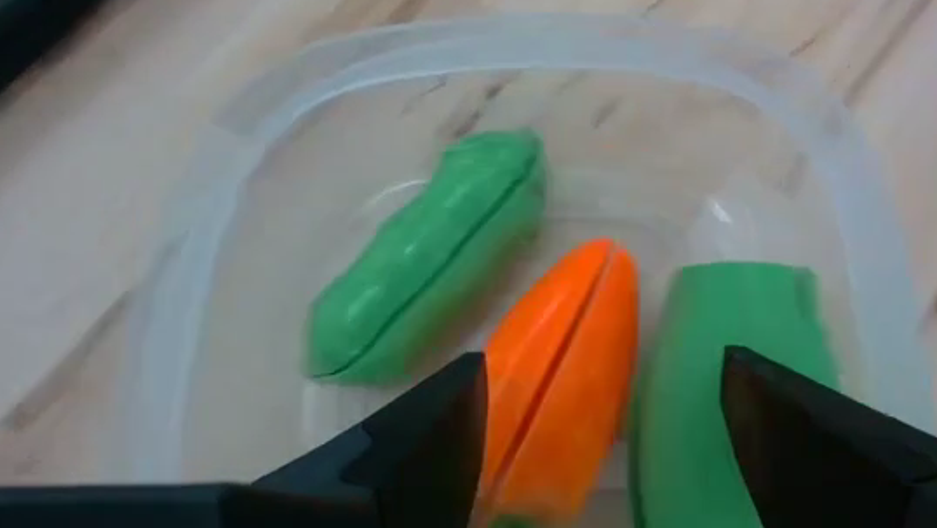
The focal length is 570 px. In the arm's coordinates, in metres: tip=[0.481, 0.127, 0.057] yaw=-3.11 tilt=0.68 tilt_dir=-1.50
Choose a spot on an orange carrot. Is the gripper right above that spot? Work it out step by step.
Orange carrot: pixel (570, 366)
Where the gripper would land: (597, 384)
Gap right in the image ≈ -0.006 m
Gap up in the image ≈ 0.003 m
Image right, in the arm's axes = (cos(yaw), sin(yaw)) = (cos(-3.11), sin(-3.11)) = (-1.000, -0.032)
Image up, in the arm's axes = (-sin(yaw), cos(yaw)) = (0.032, -1.000)
Move = gap right × image right + gap up × image up = -0.006 × (-1.000, -0.032) + 0.003 × (0.032, -1.000) = (0.006, -0.003) m
Goal = tip + move = (0.481, 0.127) + (0.006, -0.003) = (0.487, 0.124) m
Distance to move = √(0.006² + (-0.003)²) = 0.007 m
Lined up (within 0.02 m)? 0.007 < 0.02, so yes
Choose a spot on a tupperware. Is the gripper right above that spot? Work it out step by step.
Tupperware: pixel (805, 114)
Where the gripper would land: (597, 384)
Gap right in the image ≈ 0.071 m
Gap up in the image ≈ 0.092 m
Image right, in the arm's axes = (cos(yaw), sin(yaw)) = (cos(-3.11), sin(-3.11)) = (-1.000, -0.032)
Image up, in the arm's axes = (-sin(yaw), cos(yaw)) = (0.032, -1.000)
Move = gap right × image right + gap up × image up = 0.071 × (-1.000, -0.032) + 0.092 × (0.032, -1.000) = (-0.068, -0.094) m
Goal = tip + move = (0.481, 0.127) + (-0.068, -0.094) = (0.413, 0.033) m
Distance to move = √((-0.068)² + (-0.094)²) = 0.116 m
Lined up (within 0.02 m)? 0.116 ≥ 0.02, so no
